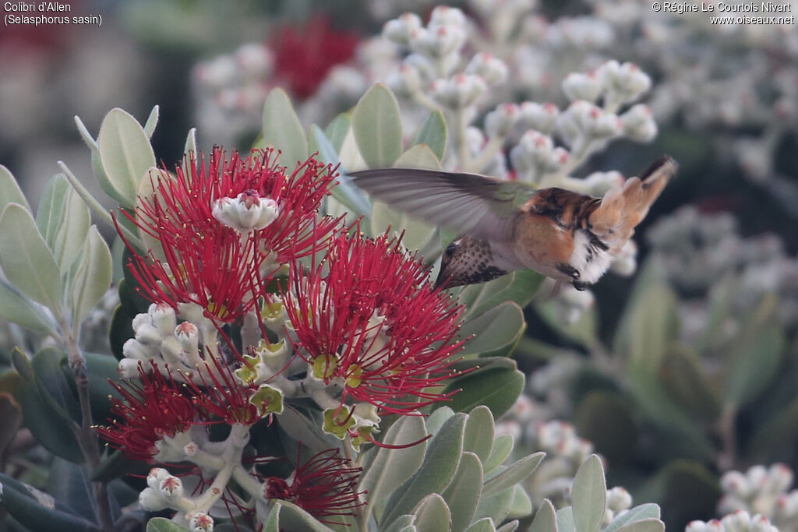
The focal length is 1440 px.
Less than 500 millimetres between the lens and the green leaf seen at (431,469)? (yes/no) Yes
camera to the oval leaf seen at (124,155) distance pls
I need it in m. 0.389
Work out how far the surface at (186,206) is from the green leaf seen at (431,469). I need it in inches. 3.7
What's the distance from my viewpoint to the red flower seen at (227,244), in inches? 14.4
